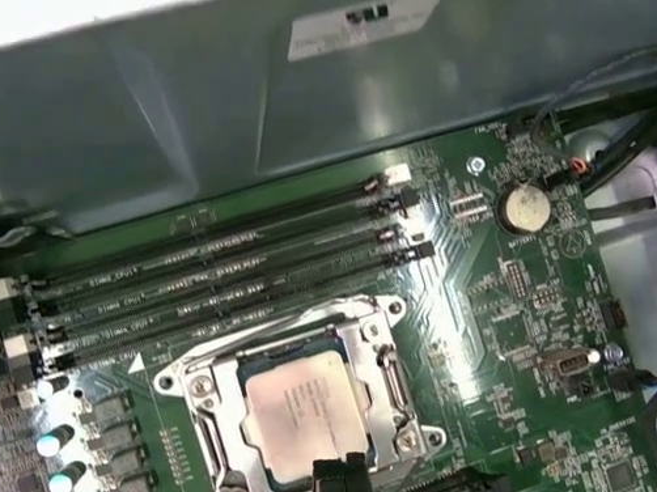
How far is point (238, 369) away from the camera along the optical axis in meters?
0.194

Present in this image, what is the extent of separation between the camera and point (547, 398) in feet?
0.718

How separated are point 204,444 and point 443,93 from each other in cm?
15.0

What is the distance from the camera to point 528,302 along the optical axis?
8.73 inches

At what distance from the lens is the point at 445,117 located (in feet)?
0.673

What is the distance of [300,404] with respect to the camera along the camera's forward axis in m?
0.193

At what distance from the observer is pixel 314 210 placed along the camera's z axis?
0.681 ft

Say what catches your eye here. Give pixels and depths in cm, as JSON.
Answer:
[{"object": "silvery frame cpu cover", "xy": [384, 378], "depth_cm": 20.2}, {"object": "square silver-topped cpu", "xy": [302, 415], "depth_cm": 19.3}]

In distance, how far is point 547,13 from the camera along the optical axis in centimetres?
13.0

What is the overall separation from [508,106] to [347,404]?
5.43 inches

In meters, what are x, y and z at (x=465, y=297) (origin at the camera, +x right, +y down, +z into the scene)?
(0.057, 0.022, 0.217)

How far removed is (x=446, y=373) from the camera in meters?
0.212

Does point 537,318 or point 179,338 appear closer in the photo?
point 179,338

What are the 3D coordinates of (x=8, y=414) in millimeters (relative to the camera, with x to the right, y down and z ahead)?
(-118, 62, 183)

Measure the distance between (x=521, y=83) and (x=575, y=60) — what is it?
0.058ft

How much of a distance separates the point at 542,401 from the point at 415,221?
0.094 m

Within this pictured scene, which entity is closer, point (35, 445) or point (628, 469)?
point (35, 445)
